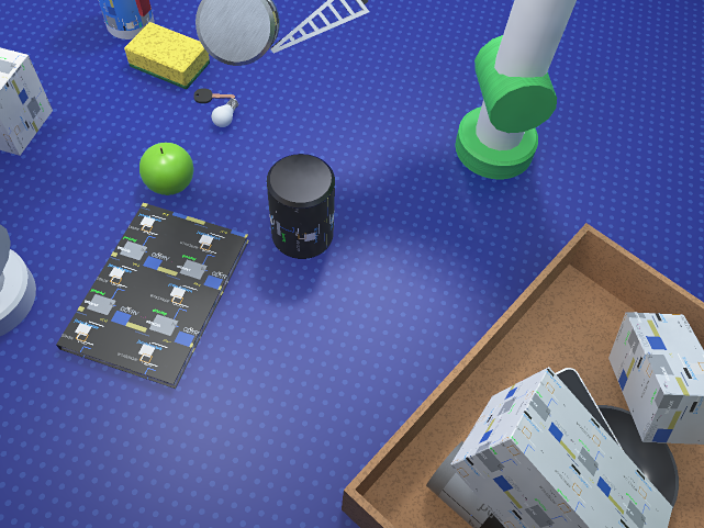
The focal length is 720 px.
Input: How far is the box at (556,468) from me, looking through this camera (inches)? Round it.
Output: 22 inches
Input: How far is the box at (556,468) located from the book at (155,295) (inches)? Round it.
Output: 18 inches
Input: Tell me the distance between the camera and the sponge at (167,55). Use inches. Round it.
Output: 38 inches
Input: Check whether the distance from the camera to the book at (155,295) exceeds 17 inches.
Output: yep
Input: In terms of distance to the camera, which is greater: the point at (99,326) or the can at (237,23)?
Output: the point at (99,326)
Input: Any idea how far the point at (99,326) is from the point at (12,279) (inches)? Round it.
Output: 4 inches
Input: Checking: how far is the point at (111,234) from my camera right now (inches)? Round it.
Output: 34 inches
Input: Tell me the distance between the camera and the point at (473,86). Use inches. Round it.
Output: 40 inches
